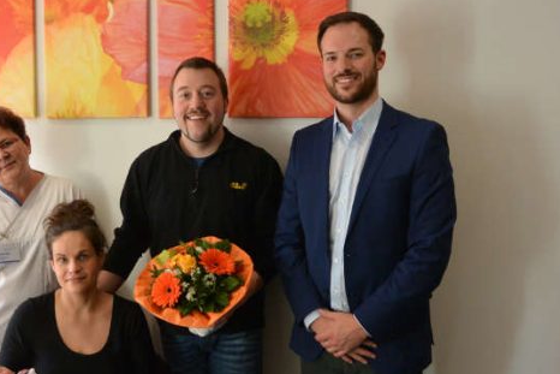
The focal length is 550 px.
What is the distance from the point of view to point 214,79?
1933 millimetres

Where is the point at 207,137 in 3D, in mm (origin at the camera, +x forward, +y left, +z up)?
(1918, 255, 171)

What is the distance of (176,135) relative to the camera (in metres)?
2.07

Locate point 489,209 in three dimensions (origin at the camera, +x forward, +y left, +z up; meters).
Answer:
(2.10, -0.77, -0.09)

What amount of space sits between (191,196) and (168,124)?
48cm

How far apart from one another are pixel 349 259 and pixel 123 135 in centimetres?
116

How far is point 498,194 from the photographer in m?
2.10

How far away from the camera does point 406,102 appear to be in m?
2.12

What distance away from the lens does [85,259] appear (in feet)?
5.92

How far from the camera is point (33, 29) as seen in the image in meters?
2.34

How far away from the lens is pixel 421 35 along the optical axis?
2.09 metres

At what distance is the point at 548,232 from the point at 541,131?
365mm

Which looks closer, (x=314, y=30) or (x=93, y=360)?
(x=93, y=360)

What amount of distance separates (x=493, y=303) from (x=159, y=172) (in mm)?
1341

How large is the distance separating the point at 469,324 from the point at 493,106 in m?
0.81

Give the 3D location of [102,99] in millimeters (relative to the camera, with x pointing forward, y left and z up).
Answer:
(2305, 754, 373)

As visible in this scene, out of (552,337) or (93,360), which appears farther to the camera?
(552,337)

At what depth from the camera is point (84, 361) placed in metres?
1.73

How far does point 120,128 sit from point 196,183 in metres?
0.59

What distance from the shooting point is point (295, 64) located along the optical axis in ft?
7.08

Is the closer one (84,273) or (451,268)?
(84,273)
